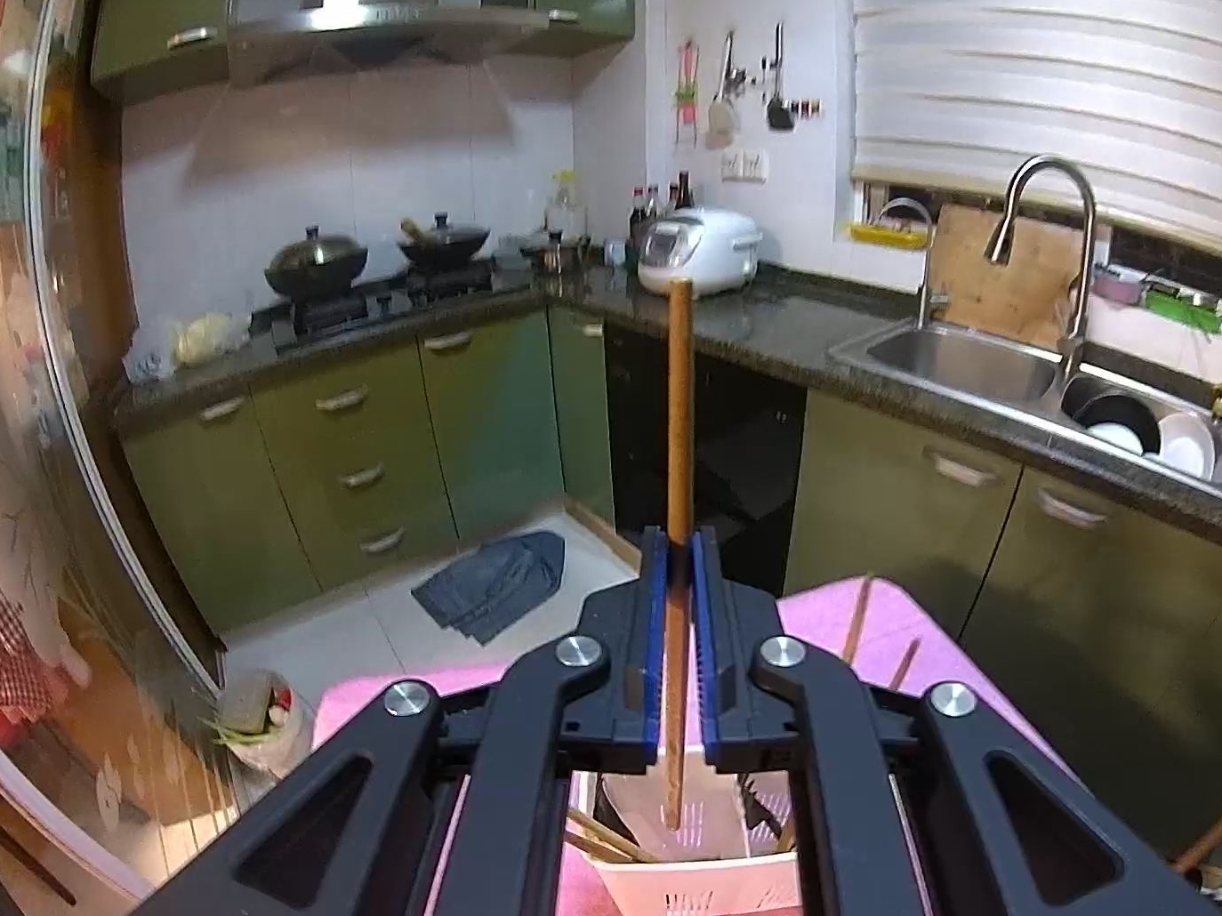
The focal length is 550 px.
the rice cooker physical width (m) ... 0.31
